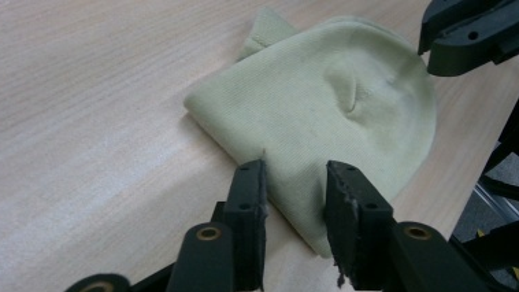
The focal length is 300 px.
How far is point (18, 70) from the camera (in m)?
0.100
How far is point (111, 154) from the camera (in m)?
0.101
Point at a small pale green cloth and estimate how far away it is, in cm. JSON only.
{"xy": [325, 96], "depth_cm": 12.2}
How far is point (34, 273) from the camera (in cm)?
8.2
